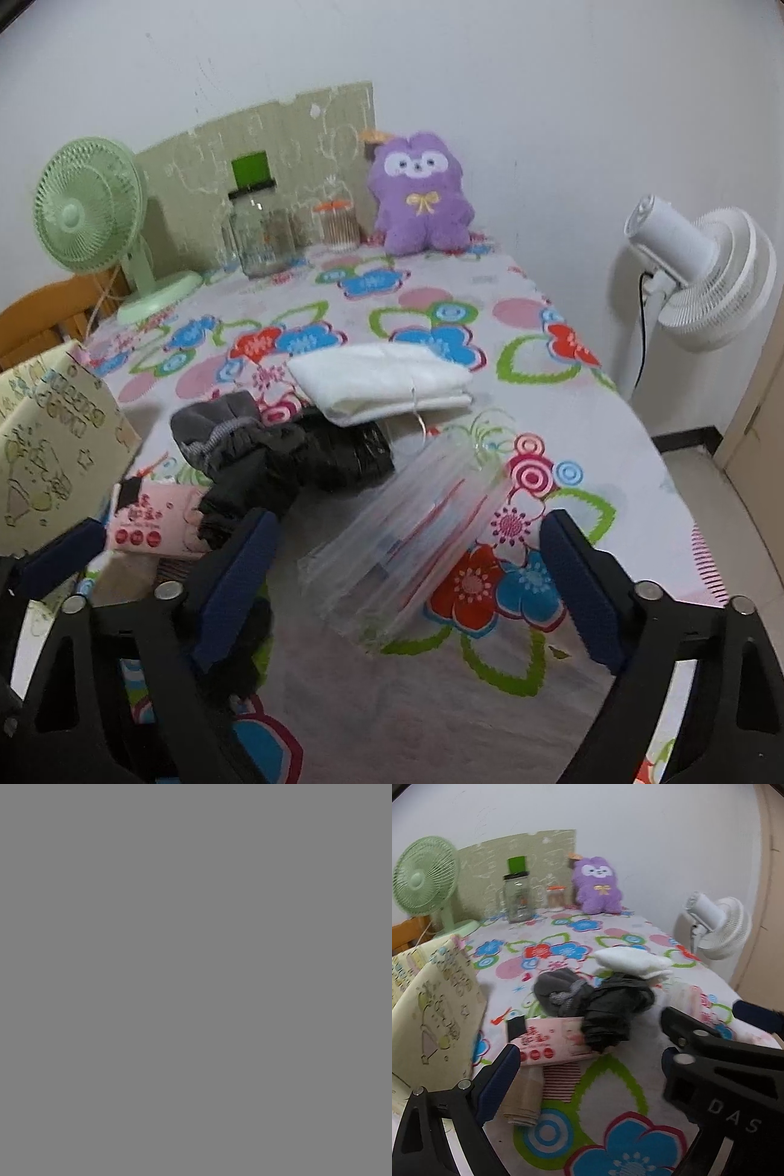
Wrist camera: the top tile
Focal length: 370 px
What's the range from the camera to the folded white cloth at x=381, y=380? 17.9 cm from the camera.
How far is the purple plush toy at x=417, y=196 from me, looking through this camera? It's about 45.5 cm away.
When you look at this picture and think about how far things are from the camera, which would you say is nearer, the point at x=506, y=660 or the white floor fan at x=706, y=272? It looks like the point at x=506, y=660 is nearer.
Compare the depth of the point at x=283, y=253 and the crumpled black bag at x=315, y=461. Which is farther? The point at x=283, y=253, I'd say.
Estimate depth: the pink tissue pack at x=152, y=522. 15.3 cm or so.
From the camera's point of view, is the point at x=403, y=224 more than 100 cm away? No
